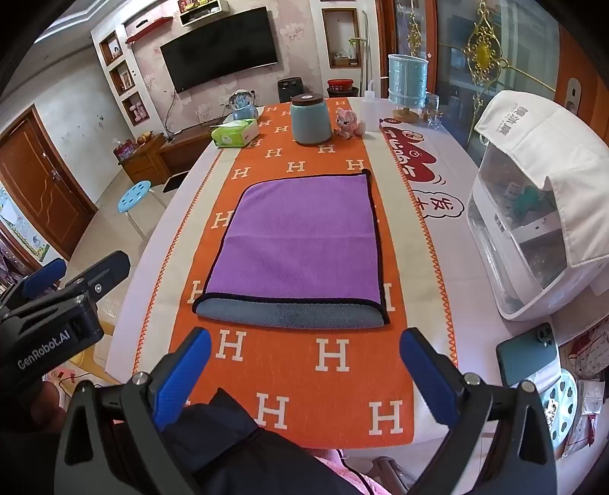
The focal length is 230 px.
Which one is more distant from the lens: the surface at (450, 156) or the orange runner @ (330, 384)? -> The surface at (450, 156)
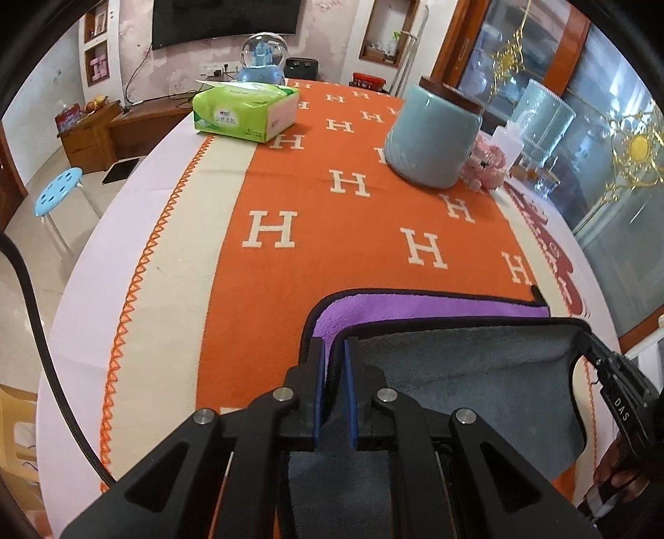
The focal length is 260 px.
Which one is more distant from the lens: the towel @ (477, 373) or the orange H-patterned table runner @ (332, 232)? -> The orange H-patterned table runner
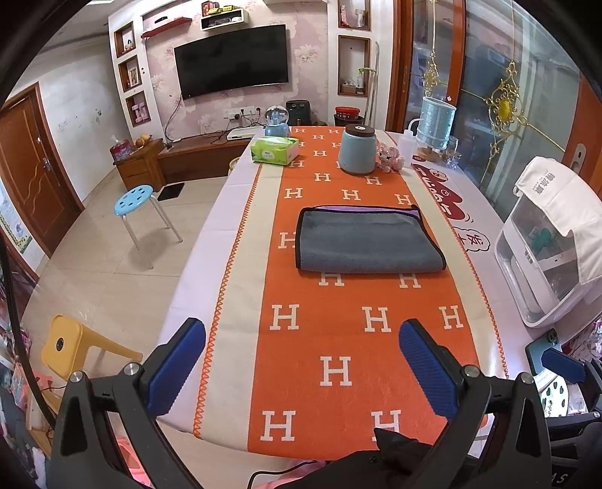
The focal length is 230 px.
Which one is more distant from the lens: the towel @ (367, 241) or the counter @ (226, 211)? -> The counter
